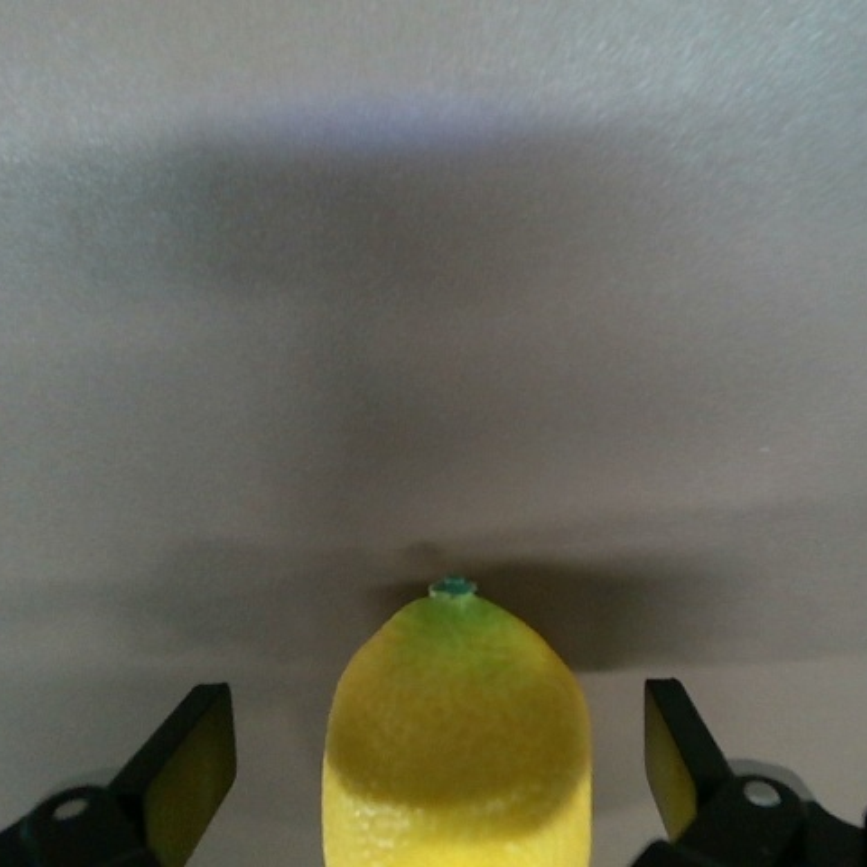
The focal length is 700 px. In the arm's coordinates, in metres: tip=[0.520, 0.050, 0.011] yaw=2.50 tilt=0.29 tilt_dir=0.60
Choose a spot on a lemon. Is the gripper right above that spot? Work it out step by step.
Lemon: at (456, 725)
Spot straight below the gripper: (440, 690)
Offset right in the picture ≈ 0.007 m
Offset up in the picture ≈ 0.017 m (as if seen from straight overhead; perspective puts the point's pixel below the landing spot)
Picture right, in the arm's axes = (cos(yaw), sin(yaw)) = (cos(2.50), sin(2.50)) = (-0.801, 0.598)
Picture up, in the arm's axes = (-sin(yaw), cos(yaw)) = (-0.598, -0.801)
Move = offset right · picture right + offset up · picture up = 0.007 · (-0.801, 0.598) + 0.017 · (-0.598, -0.801) = (-0.016, -0.009) m
Target = tip + move = (0.520, 0.050) + (-0.016, -0.009) = (0.504, 0.041) m
Distance to move = √((-0.016)² + (-0.009)²) = 0.018 m
Lined up (within 0.02 m)? 0.018 < 0.02, so yes
